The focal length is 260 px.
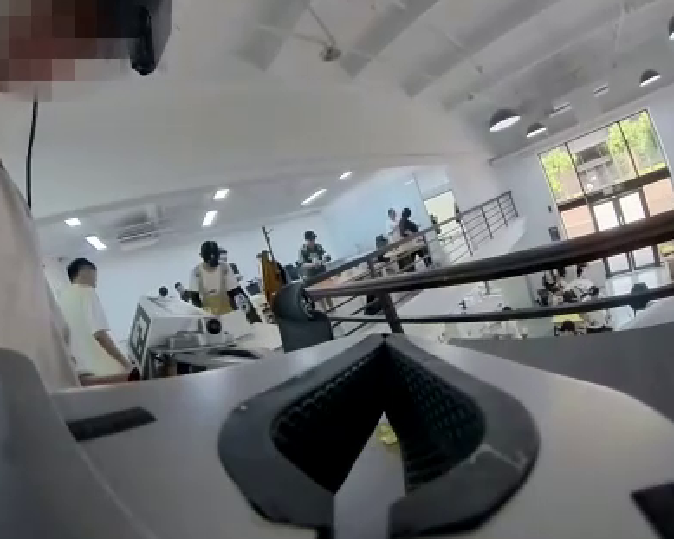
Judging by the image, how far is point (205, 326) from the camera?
29.0cm

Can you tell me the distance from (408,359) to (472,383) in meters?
0.028

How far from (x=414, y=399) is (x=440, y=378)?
0.77 inches

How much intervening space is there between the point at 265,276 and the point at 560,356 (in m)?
2.634

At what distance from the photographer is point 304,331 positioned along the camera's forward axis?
1192 mm

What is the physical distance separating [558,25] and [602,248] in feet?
12.902

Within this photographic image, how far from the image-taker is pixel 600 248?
0.498 meters

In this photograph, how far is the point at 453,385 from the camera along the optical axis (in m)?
0.076

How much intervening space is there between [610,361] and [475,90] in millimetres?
4356

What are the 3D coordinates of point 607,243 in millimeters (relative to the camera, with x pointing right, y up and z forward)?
(714, 32, 479)

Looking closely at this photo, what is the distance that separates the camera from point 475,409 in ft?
0.214

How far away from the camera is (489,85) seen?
116.76 inches

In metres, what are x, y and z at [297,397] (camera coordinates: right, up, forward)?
(-0.012, -0.038, 0.077)

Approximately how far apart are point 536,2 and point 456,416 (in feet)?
13.122

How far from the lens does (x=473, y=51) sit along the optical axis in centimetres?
230.6

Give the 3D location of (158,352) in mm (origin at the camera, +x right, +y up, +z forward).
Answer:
(-173, -85, 241)

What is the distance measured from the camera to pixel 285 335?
1.286 metres

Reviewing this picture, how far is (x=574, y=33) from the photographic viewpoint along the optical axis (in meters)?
1.741
